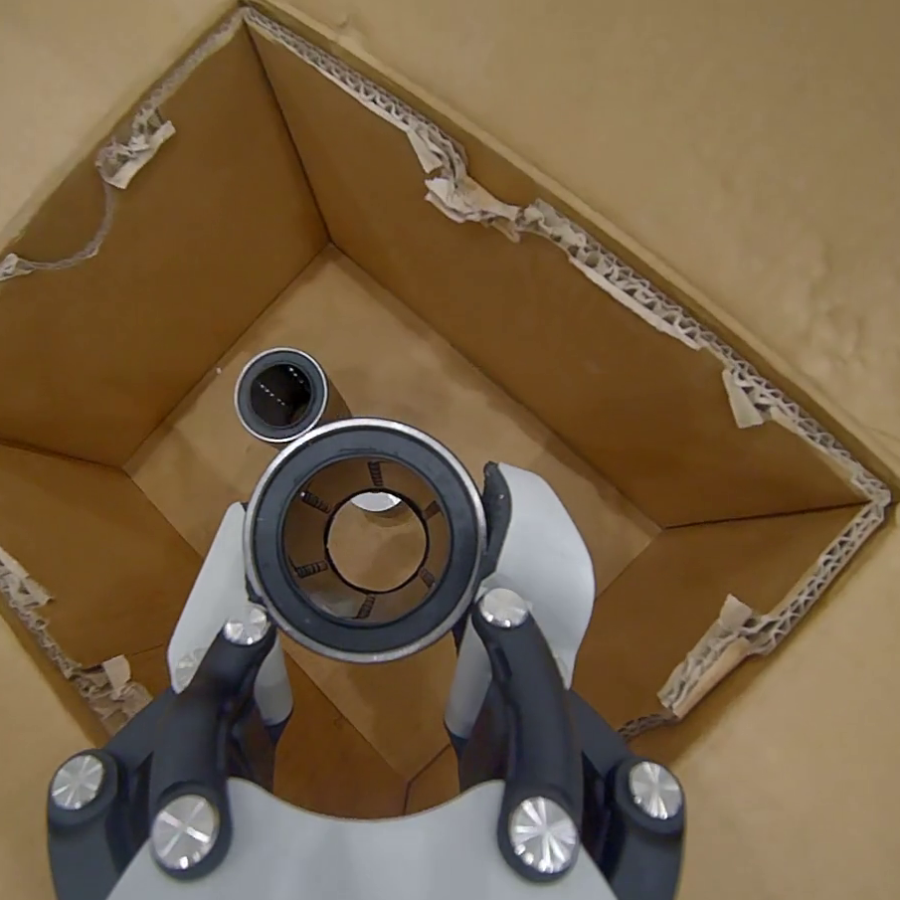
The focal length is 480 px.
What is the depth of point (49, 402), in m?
0.25
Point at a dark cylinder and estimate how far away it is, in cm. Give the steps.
Position in the image: (282, 393)
Edges: (239, 420), (322, 368)
Apparent size = sqrt((322 - 239)**2 + (420 - 368)**2) = 98 px
True size ~ 5.1 cm
Depth = focal length * true size / apparent size = 480 * 5.1 / 98 = 25.0 cm
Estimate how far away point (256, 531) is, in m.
0.10
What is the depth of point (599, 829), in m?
0.07
